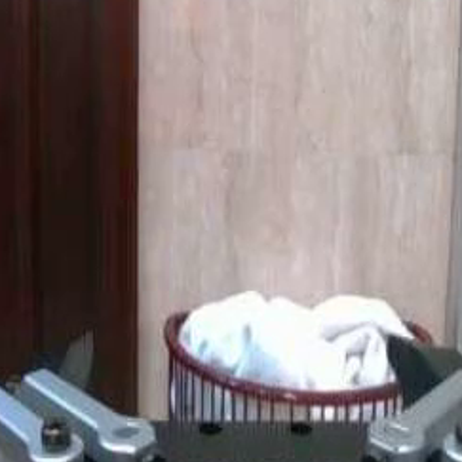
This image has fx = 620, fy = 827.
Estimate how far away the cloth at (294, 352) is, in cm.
86.1
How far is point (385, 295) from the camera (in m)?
1.009
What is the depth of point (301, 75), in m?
0.981
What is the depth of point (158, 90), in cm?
98.2
